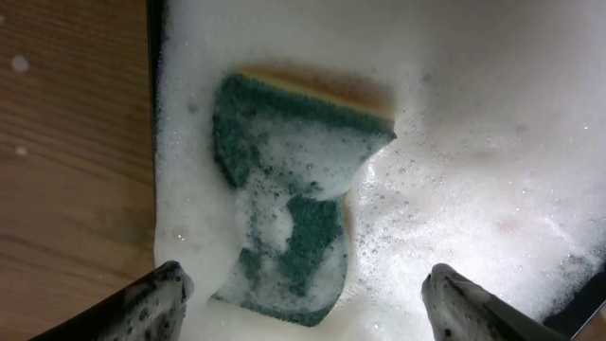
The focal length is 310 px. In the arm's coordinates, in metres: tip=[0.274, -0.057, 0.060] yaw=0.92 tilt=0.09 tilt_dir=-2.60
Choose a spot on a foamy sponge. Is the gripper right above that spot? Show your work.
Foamy sponge: pixel (299, 135)
Going straight down, the gripper lands at: (315, 180)
Gap right in the image ~ -0.007 m
Gap up in the image ~ 0.027 m
Image right, in the arm's axes = (cos(yaw), sin(yaw)) = (cos(0.92), sin(0.92)) = (0.606, 0.796)
Image up, in the arm's axes = (-sin(yaw), cos(yaw)) = (-0.796, 0.606)
Move = gap right * image right + gap up * image up = -0.007 * (0.606, 0.796) + 0.027 * (-0.796, 0.606) = (-0.026, 0.011) m
Target = tip + move = (0.274, -0.057) + (-0.026, 0.011) = (0.248, -0.046) m
Length of the move = sqrt((-0.026)**2 + 0.011**2) = 0.028 m
Lined up (within 0.02 m)? 0.028 >= 0.02, so no
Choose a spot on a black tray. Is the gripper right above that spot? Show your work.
Black tray: pixel (566, 321)
Going straight down, the gripper lands at: (315, 180)
Gap right in the image ~ 0.148 m
Gap up in the image ~ -0.080 m
Image right, in the arm's axes = (cos(yaw), sin(yaw)) = (cos(0.92), sin(0.92)) = (0.606, 0.796)
Image up, in the arm's axes = (-sin(yaw), cos(yaw)) = (-0.796, 0.606)
Move = gap right * image right + gap up * image up = 0.148 * (0.606, 0.796) + (-0.080) * (-0.796, 0.606) = (0.153, 0.069) m
Target = tip + move = (0.274, -0.057) + (0.153, 0.069) = (0.427, 0.012) m
Length of the move = sqrt(0.153**2 + 0.069**2) = 0.168 m
Lined up (within 0.02 m)? 0.168 >= 0.02, so no
